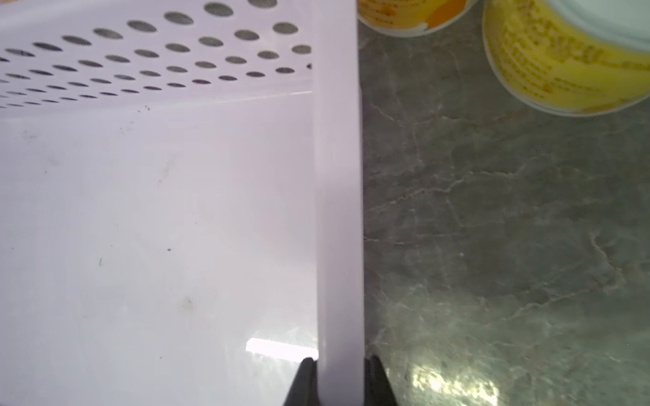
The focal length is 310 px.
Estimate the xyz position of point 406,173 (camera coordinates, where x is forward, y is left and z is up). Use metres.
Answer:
(0.143, -0.038, 0.013)

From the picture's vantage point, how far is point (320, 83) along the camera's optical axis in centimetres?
7.5

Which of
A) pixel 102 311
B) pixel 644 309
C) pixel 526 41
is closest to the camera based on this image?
pixel 526 41

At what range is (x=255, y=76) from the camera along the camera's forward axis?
0.473 ft

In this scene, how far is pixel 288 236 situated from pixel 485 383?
11.0 centimetres

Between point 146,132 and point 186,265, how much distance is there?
75 mm

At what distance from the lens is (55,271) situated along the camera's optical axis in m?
0.212

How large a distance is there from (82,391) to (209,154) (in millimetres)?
174

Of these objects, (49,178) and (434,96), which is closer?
(434,96)

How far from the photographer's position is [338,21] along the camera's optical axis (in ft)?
0.247

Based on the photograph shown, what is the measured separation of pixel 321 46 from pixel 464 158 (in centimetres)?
8.7

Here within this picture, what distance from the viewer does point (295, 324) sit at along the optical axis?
0.164 metres

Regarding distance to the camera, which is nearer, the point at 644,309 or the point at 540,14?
the point at 540,14

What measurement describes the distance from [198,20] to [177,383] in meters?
0.182

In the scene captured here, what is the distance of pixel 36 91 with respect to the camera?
0.563 feet

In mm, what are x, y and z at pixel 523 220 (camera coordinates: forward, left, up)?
(128, -83, -7)

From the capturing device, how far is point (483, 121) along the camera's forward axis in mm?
131

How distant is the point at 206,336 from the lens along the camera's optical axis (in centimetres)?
18.1

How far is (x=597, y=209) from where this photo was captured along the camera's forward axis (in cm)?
12.0

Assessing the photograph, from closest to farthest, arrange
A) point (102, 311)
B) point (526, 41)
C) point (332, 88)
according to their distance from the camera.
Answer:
point (332, 88), point (526, 41), point (102, 311)

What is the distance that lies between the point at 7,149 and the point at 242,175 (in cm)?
17.7

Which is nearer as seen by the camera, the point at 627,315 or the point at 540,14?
the point at 540,14

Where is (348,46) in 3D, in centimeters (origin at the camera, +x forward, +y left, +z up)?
(7.4, -0.6, 3.5)
